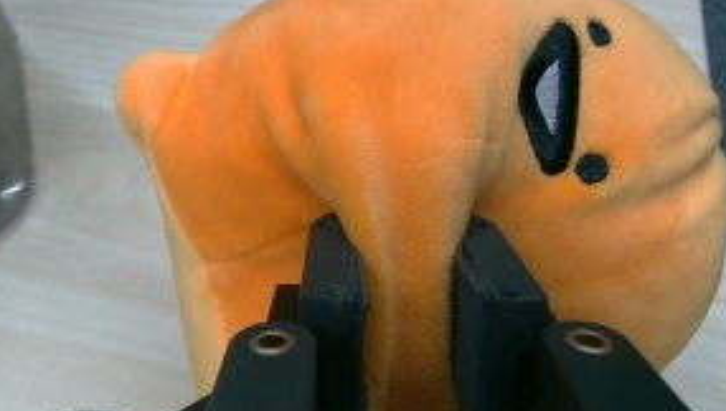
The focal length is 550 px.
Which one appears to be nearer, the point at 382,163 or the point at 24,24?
the point at 382,163

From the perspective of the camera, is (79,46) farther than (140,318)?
Yes

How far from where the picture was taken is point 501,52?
8.6 cm

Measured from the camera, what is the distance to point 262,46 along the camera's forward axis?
94 mm

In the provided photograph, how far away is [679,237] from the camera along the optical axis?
0.094 meters

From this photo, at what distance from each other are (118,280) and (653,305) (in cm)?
17.2

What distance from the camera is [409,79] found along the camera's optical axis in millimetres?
84

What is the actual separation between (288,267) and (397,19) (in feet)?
0.171

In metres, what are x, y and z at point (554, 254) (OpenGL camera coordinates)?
(0.033, -0.009, -0.097)

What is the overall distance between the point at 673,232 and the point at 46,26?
0.280 m

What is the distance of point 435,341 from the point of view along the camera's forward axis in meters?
0.090

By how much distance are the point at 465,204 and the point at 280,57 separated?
0.039 meters

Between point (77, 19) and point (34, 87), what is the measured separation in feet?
0.145

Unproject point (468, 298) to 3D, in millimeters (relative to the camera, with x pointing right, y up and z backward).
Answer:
(15, -13, -79)

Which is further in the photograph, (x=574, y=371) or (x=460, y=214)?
(x=460, y=214)

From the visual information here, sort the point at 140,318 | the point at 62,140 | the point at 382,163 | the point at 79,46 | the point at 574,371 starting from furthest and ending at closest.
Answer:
1. the point at 79,46
2. the point at 62,140
3. the point at 140,318
4. the point at 382,163
5. the point at 574,371

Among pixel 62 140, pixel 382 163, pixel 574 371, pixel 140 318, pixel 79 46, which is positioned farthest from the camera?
pixel 79 46

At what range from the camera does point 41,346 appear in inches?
7.29

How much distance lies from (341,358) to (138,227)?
15.7cm

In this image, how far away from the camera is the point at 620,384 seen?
0.062 metres

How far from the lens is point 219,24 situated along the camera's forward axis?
0.858 feet

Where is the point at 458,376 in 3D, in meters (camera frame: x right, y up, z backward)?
(0.015, -0.027, -0.085)

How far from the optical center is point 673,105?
9.3 centimetres
